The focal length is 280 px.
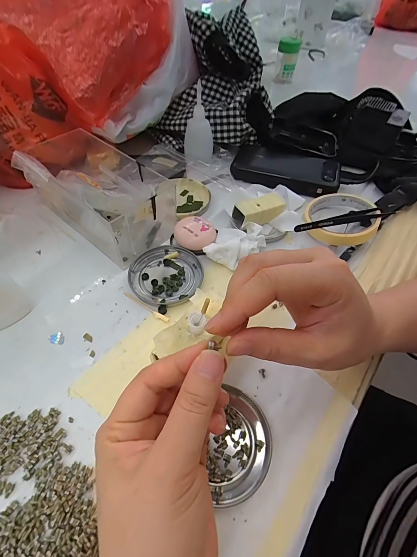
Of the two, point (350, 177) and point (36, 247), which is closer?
point (36, 247)

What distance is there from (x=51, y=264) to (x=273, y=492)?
0.996 feet

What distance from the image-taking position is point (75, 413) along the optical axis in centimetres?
23.0

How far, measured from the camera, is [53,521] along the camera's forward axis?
0.610ft

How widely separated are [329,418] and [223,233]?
0.719 ft

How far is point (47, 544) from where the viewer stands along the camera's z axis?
0.590ft

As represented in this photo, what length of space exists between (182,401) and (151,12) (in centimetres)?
44.3

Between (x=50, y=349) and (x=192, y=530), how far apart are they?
0.656 ft

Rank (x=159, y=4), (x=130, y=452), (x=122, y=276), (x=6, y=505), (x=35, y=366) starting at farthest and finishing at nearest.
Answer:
1. (x=159, y=4)
2. (x=122, y=276)
3. (x=35, y=366)
4. (x=6, y=505)
5. (x=130, y=452)

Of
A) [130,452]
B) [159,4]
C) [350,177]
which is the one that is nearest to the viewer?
[130,452]

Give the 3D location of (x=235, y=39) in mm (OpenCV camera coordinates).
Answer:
(44, -392, 468)

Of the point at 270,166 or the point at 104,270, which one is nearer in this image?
the point at 104,270

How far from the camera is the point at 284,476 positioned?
211mm

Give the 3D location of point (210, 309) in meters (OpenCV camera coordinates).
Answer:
(0.002, 0.028, 0.256)

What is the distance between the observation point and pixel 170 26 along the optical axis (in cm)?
38.3

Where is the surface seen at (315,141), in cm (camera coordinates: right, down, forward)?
(17.8, -22.7, 47.1)

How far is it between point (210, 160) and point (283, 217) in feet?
0.539

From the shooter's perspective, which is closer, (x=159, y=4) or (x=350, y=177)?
(x=159, y=4)

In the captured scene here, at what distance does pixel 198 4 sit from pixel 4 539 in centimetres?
86.7

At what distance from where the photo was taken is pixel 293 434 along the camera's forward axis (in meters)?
0.226

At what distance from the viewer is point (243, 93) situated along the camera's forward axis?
0.410m

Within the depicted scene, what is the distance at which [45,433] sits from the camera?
217mm

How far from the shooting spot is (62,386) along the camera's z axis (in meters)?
0.242
